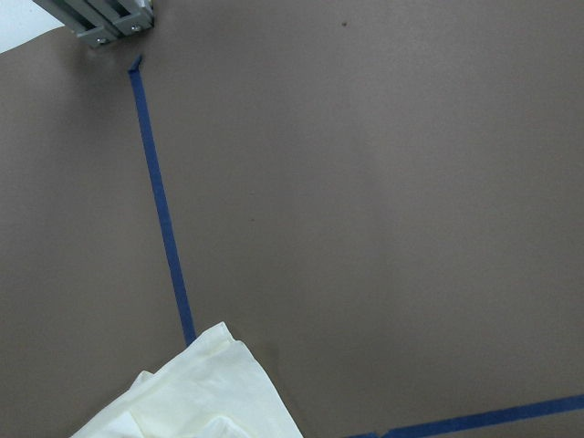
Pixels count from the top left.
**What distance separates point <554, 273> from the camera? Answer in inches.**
12.2 in.

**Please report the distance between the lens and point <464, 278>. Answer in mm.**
319 mm.

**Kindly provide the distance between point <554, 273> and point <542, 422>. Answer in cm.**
10.8 cm.

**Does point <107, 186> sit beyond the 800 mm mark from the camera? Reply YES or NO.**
NO.

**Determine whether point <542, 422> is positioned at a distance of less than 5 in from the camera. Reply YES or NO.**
NO.

